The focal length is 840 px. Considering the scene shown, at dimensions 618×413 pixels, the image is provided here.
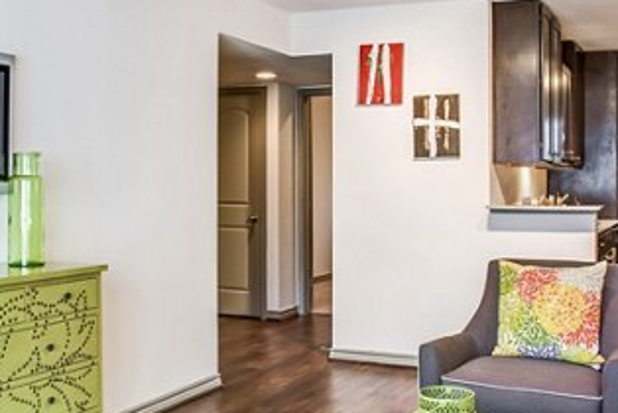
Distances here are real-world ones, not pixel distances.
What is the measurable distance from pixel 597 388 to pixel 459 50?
294 cm

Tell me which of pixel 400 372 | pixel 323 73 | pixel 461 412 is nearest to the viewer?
pixel 461 412

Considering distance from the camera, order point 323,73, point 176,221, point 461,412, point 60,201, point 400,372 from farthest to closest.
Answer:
point 323,73 > point 400,372 > point 176,221 > point 60,201 > point 461,412

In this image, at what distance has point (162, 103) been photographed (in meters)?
4.55

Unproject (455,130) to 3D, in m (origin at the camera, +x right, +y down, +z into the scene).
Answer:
(0.96, -0.50, 5.52)

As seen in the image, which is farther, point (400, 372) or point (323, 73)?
point (323, 73)

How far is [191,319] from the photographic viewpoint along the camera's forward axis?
15.9 ft

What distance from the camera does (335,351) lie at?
5.93 meters

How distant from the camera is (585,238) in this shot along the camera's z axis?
5.27 metres

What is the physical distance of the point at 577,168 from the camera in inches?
320

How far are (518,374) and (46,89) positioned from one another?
2.33 meters

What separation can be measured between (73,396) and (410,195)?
2.98 m

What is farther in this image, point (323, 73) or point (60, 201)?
point (323, 73)

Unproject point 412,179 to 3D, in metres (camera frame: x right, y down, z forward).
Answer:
(0.70, -0.18, 5.68)

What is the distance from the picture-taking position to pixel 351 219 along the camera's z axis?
589 cm

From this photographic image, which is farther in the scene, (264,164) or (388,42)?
(264,164)

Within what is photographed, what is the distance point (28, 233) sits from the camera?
3.38 metres

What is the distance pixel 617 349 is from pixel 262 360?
117 inches

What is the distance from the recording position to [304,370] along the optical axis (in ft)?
18.2

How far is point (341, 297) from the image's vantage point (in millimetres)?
5907

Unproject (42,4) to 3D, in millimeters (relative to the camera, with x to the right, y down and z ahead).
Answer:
(-1170, -886, 3689)

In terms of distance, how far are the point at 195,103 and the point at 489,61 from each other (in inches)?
77.2

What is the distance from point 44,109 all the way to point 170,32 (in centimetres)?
112
